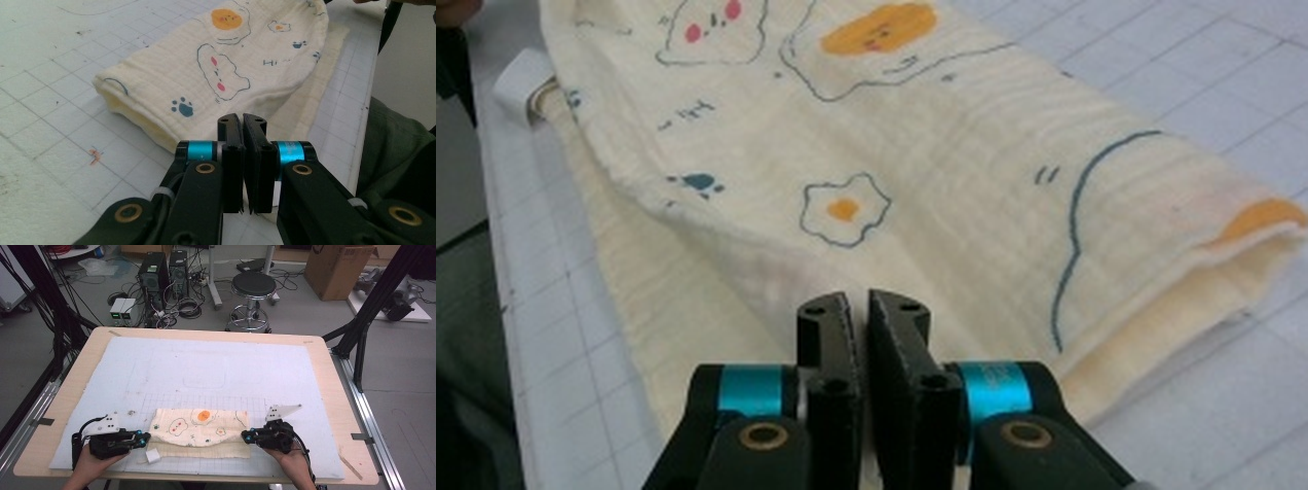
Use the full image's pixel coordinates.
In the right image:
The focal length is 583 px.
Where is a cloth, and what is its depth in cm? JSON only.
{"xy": [926, 148], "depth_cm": 16.9}
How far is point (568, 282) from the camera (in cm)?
20.3
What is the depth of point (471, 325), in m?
0.336
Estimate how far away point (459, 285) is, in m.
0.349
